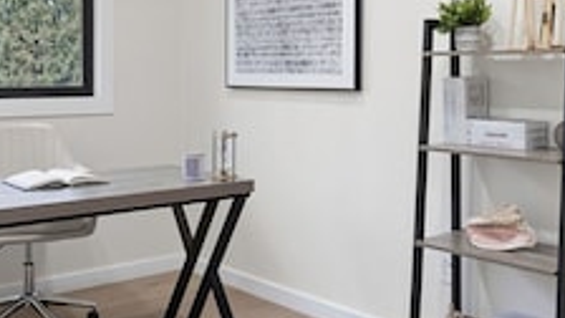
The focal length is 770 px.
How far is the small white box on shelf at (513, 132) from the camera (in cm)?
259.2
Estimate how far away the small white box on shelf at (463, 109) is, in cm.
278.3
